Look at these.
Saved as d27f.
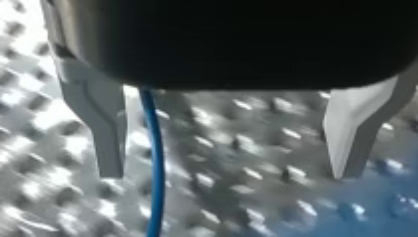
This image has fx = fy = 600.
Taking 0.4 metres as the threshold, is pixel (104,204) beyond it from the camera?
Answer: Nope
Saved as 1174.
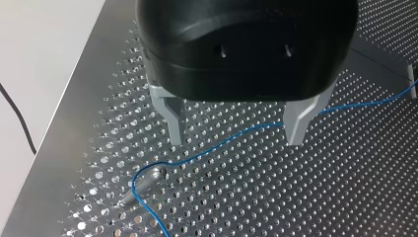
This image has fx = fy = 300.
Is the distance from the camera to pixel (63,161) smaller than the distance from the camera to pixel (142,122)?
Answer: Yep
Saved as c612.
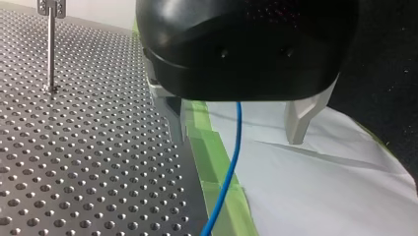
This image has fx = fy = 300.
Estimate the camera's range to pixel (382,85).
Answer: Pixel (382,85) sits about 0.635 metres away.
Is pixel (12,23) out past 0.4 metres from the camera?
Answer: Yep
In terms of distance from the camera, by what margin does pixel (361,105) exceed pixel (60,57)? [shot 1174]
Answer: It's 0.217 metres deeper.
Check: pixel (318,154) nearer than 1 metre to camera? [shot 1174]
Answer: Yep
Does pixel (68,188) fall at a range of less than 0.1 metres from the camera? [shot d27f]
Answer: Nope
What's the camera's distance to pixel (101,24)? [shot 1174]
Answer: I'd say 0.436 metres.
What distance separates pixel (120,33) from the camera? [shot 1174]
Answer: Maybe 0.445 metres.
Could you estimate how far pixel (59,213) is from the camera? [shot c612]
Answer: 0.260 metres, roughly.
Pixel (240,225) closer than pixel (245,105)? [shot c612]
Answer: Yep
